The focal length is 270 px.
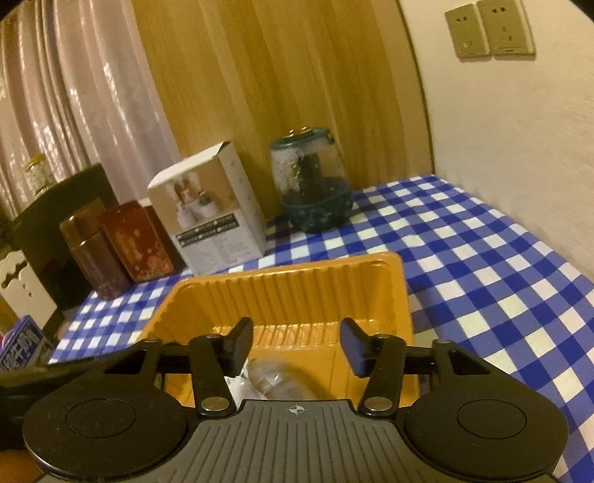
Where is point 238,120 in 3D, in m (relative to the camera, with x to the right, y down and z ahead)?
(-0.108, -0.255, 0.468)

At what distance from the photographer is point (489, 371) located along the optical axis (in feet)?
0.205

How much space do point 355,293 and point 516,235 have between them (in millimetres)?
262

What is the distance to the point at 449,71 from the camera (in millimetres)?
349

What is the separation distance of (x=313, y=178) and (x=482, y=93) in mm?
314

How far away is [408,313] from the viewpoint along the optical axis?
7.68 inches

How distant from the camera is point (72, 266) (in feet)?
2.164

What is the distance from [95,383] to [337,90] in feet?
1.799

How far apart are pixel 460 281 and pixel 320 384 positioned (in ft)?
0.647

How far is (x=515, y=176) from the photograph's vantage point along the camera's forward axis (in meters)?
0.304

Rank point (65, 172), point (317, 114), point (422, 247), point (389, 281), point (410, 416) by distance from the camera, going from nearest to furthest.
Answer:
point (410, 416) → point (389, 281) → point (422, 247) → point (317, 114) → point (65, 172)

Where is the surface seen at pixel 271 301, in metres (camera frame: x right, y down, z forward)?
(-0.028, 0.050, 0.310)

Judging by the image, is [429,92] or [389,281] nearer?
[389,281]

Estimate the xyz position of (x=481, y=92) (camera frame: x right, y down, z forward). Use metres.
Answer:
(0.285, -0.254, 0.302)

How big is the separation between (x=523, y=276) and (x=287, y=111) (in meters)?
0.467

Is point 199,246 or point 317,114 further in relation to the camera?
point 317,114

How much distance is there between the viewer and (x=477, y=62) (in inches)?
10.67

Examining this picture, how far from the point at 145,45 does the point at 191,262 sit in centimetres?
44.1

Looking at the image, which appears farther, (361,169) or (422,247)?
(361,169)

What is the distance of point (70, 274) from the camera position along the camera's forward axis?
0.675 m

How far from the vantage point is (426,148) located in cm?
52.6

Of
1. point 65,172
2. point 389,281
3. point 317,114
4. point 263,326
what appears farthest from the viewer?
point 65,172

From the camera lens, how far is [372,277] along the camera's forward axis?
0.266 m
